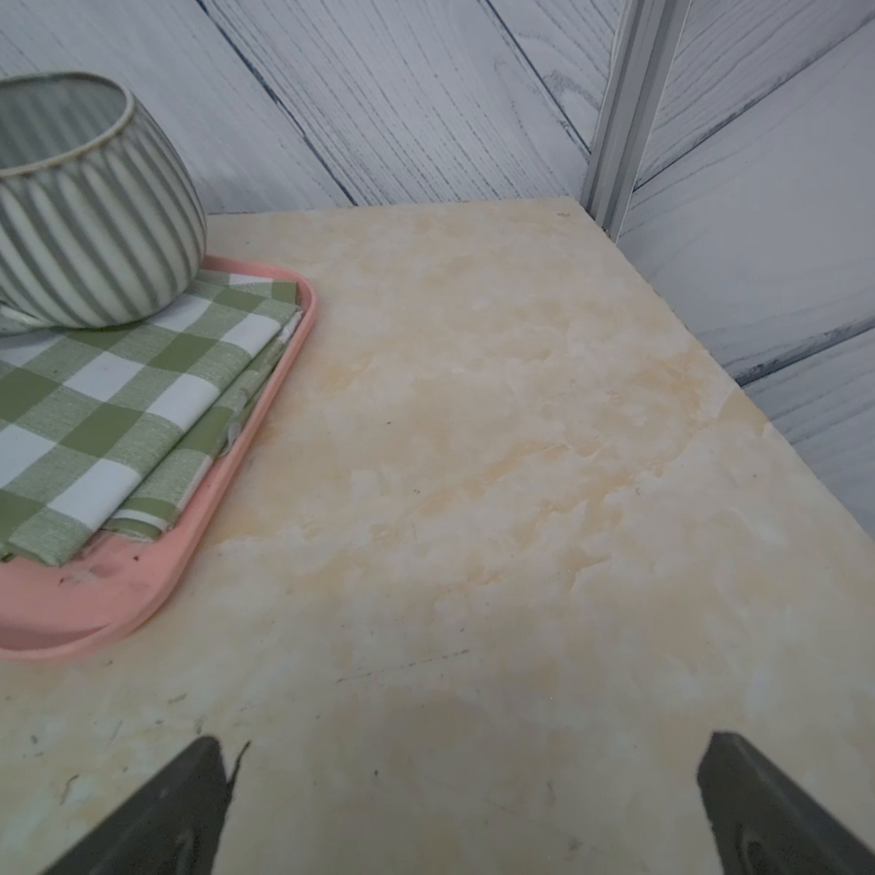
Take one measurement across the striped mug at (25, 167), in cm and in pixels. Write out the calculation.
Physical size ≈ 12.1 cm
Edge pixels: (19, 76), (37, 328)
Apparent size = √((37 − 19)² + (328 − 76)²) = 253 px
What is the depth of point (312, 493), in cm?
20.7
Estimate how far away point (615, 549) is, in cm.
20.2
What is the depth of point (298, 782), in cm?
14.4
